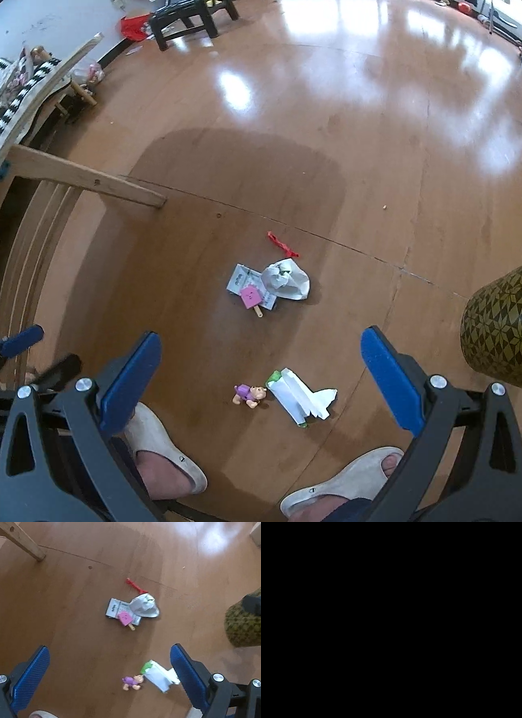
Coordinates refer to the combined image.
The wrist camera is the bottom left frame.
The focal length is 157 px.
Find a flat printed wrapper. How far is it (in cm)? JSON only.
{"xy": [116, 611], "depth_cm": 45.8}
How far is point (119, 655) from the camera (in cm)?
43.1
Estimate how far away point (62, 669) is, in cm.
40.0
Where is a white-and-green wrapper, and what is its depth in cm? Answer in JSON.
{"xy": [157, 675], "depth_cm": 39.7}
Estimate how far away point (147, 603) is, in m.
0.42
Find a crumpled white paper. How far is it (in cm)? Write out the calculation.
Position in the image: (145, 605)
Edges: (132, 612), (156, 603)
Span in the image = √((156 - 132)² + (612 - 603)²) = 26 px
Actual span ≈ 7.3 cm
Depth = focal length × actual span / span in the image = 157 × 7.3 / 26 = 44.1 cm
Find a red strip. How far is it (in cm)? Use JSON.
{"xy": [136, 586], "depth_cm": 50.2}
